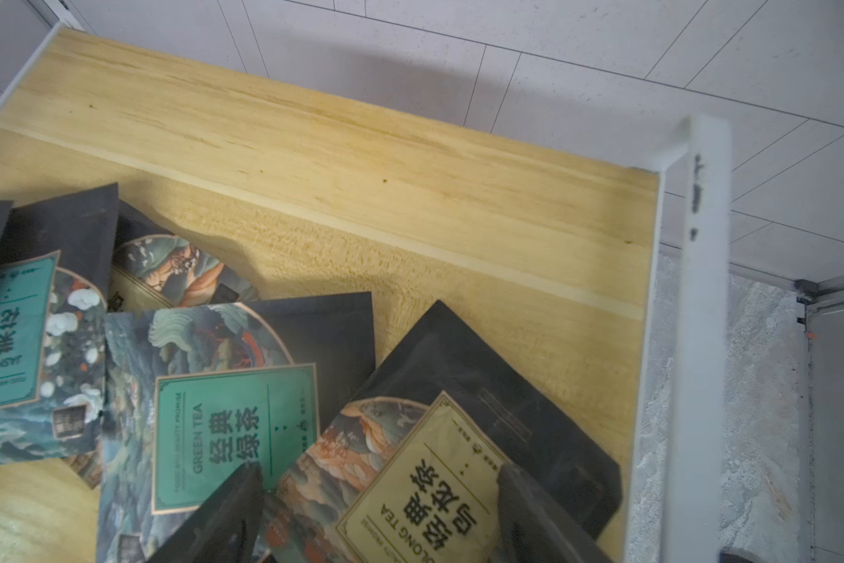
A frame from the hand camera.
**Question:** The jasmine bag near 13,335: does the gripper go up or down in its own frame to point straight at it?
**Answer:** up

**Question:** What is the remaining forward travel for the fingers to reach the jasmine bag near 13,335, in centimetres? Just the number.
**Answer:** 2.8

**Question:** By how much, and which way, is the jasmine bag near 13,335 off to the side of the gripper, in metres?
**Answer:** 0.126 to the left

